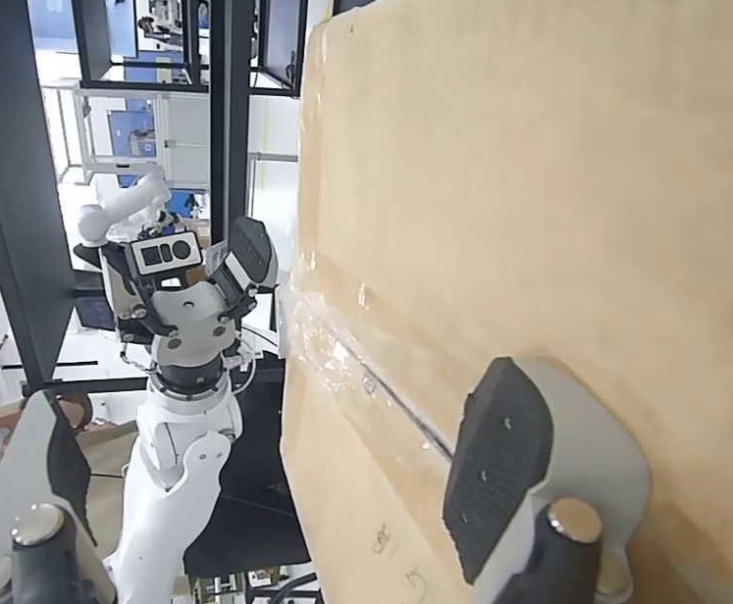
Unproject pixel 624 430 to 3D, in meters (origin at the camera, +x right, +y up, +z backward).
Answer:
(0.044, -0.022, -0.083)

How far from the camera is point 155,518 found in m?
0.47

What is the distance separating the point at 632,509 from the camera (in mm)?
76

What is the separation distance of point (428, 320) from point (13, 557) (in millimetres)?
120

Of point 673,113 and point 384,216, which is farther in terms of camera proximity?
point 384,216

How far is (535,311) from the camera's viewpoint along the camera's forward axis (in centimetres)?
11.3

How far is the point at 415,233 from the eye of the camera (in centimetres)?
15.7

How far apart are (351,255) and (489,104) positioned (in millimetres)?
91

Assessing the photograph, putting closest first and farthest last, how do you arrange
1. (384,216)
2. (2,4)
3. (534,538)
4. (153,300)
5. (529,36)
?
(534,538) < (529,36) < (384,216) < (153,300) < (2,4)

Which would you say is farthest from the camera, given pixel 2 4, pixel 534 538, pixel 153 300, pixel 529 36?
pixel 2 4

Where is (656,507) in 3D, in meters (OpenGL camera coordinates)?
(0.051, -0.036, -0.084)

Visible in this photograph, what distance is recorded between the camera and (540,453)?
0.08m

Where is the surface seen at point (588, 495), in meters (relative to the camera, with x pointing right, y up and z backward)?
(0.035, -0.031, -0.076)

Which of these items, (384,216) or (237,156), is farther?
(237,156)

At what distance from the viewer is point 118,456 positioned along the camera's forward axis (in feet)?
2.93

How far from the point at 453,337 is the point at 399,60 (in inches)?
3.61

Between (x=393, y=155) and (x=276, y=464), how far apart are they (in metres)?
0.97

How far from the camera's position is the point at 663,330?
0.09m

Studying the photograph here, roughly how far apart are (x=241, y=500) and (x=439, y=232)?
94.0cm

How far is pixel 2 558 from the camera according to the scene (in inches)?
2.57

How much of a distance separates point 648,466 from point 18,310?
0.75 m

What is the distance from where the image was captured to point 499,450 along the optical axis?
0.09 metres

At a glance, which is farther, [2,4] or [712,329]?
[2,4]
